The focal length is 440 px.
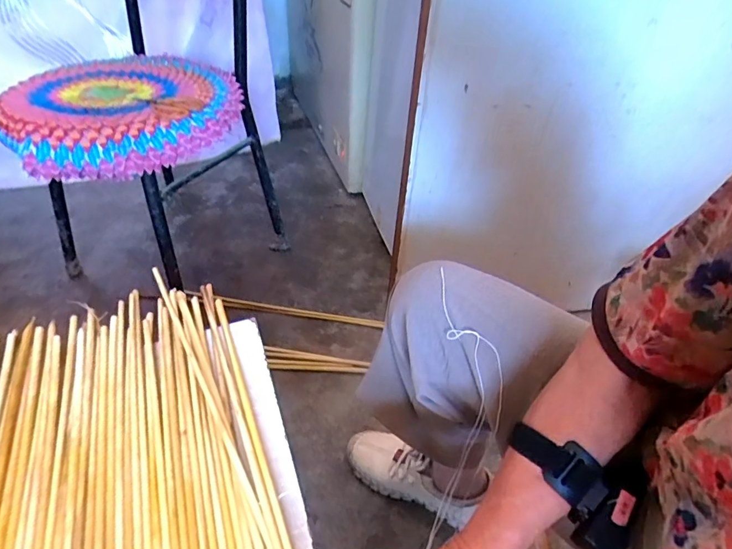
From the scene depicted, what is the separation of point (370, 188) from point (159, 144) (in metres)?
0.57

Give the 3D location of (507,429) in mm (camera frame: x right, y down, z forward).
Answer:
(132, 144, 416)

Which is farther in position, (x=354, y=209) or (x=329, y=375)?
(x=354, y=209)

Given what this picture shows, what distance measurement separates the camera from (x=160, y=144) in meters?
0.68

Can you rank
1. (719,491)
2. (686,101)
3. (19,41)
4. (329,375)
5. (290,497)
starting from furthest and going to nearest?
(19,41) → (329,375) → (686,101) → (290,497) → (719,491)

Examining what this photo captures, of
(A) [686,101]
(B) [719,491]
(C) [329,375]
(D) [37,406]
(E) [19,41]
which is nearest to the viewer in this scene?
(B) [719,491]

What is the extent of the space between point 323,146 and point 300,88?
29.8cm

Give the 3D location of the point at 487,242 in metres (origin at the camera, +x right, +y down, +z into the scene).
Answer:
(0.221, -0.059, 0.809)

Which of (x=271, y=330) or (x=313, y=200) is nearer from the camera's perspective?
(x=271, y=330)

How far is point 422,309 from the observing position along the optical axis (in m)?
0.43

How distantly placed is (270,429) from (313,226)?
76.0cm

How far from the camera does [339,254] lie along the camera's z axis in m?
1.09

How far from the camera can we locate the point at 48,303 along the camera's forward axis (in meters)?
0.88

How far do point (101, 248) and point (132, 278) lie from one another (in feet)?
0.46

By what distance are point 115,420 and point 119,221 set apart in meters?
0.85

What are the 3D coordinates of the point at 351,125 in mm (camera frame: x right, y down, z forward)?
(-37, -393, 1152)

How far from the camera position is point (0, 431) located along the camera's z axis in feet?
1.35

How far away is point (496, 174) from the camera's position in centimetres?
71.7

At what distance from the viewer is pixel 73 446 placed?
410mm

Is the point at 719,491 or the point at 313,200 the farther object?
the point at 313,200

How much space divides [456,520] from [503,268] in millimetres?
445

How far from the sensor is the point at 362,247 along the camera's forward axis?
1.11 meters

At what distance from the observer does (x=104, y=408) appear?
440 mm
